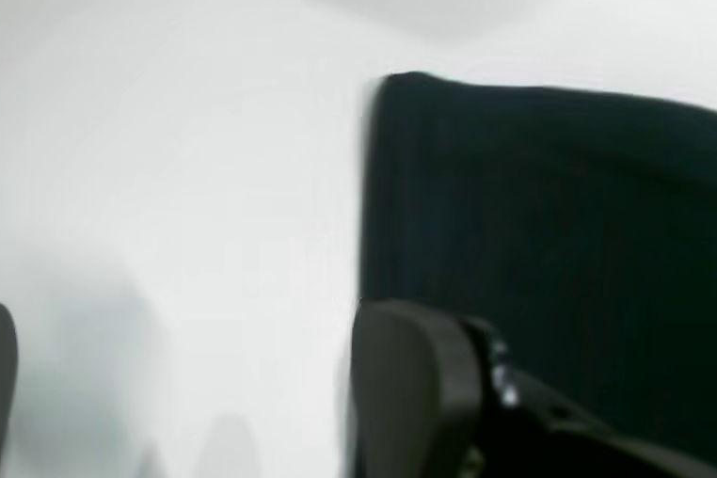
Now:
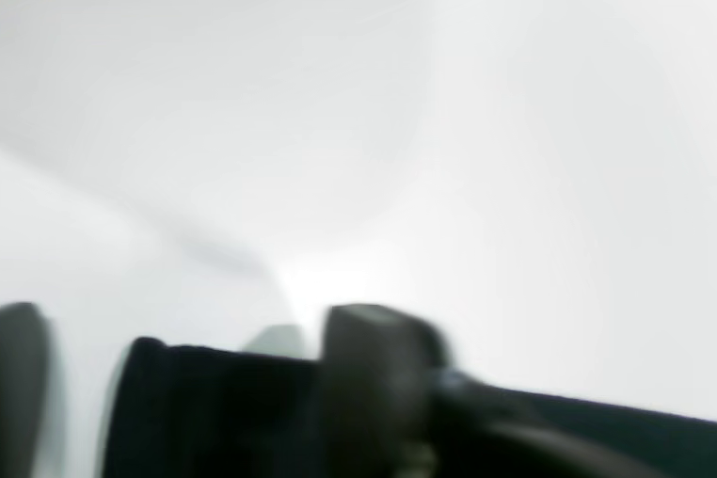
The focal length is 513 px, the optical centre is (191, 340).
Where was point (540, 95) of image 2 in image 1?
out of view
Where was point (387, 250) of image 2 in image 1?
[582, 44]
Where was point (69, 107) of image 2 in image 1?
out of view
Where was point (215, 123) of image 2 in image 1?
out of view
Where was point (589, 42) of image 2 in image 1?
out of view
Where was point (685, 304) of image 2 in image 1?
out of view
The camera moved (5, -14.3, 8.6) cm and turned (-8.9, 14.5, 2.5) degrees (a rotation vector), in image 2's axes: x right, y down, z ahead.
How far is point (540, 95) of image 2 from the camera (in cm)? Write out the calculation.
Same point in image 1: out of view, so can't triangulate
Depth by eye: about 14.6 cm
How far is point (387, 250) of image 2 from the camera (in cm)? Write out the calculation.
Same point in image 1: (582, 44)
Lens distortion: small
Without the rotation = (582, 44) rotated by (8.9, -14.5, -2.5) degrees = (421, -33)
Disparity in y = -33 - 250 = -283 px
Pixels from centre = -33 - 340 = -373 px
Depth = (focal length * move down - pixels from centre * move ahead) / disparity = (513 * (-14.3) - (-373) * 8.6) / (-283) = (-7335.9 - (-3207.8)) / (-283) = -4128.1 / (-283) = 14.6 cm
